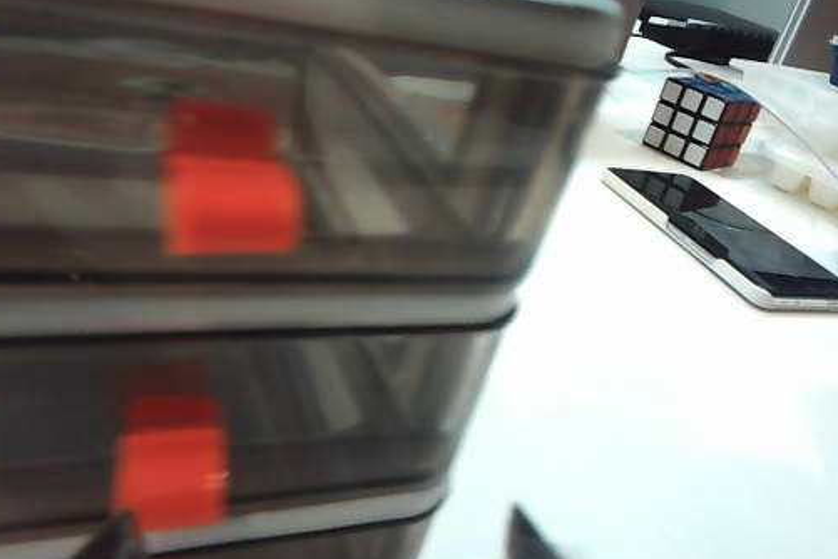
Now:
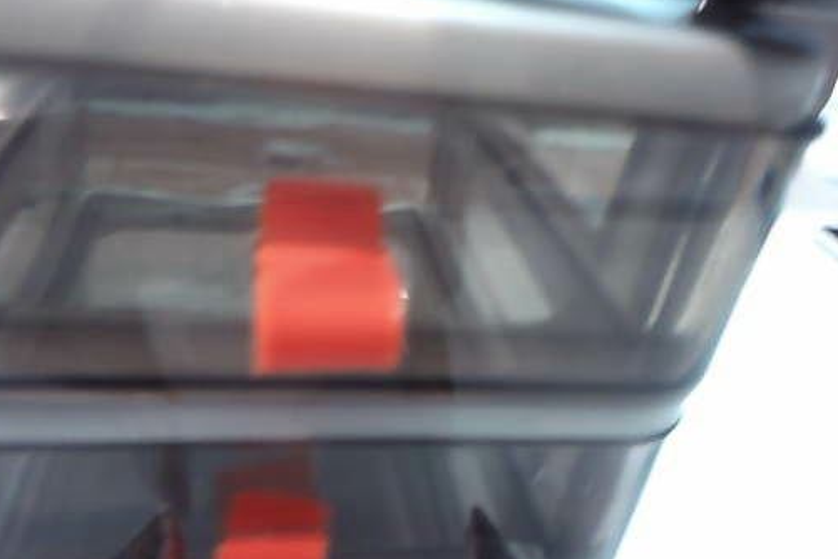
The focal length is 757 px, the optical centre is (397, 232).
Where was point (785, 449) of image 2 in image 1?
[566, 339]
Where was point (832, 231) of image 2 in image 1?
[615, 171]
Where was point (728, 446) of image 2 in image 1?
[522, 338]
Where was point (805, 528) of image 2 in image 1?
[577, 395]
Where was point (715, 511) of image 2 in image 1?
[508, 386]
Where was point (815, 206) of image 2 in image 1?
[606, 153]
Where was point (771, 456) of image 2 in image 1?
[555, 344]
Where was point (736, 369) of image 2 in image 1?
[532, 280]
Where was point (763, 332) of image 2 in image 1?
[556, 252]
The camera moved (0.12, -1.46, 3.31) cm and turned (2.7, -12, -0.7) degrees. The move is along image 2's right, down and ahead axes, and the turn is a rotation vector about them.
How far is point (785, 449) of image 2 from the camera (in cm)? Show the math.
Match in image 1: (566, 339)
Lens distortion: small
Corrected for the turn = (566, 339) rotated by (-2.7, 12, 0.7) degrees = (744, 388)
Shift in y = 388 - 449 = -61 px
Pixels from centre = 388 - 232 = 156 px
Depth = (focal length * move down - pixels from centre * move ahead) / shift = (757 * (-1.46) - 156 * 3.31) / (-61) = (-1105.22 - 516.36) / (-61) = -1621.58 / (-61) = 26.6 cm
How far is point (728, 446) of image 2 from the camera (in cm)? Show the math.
Match in image 1: (522, 338)
Lens distortion: small
Corrected for the turn = (522, 338) rotated by (-2.7, 12, 0.7) degrees = (693, 385)
Shift in y = 385 - 446 = -61 px
Pixels from centre = 385 - 232 = 153 px
Depth = (focal length * move down - pixels from centre * move ahead) / shift = (757 * (-1.46) - 153 * 3.31) / (-61) = (-1105.22 - 506.43) / (-61) = -1611.65 / (-61) = 26.4 cm
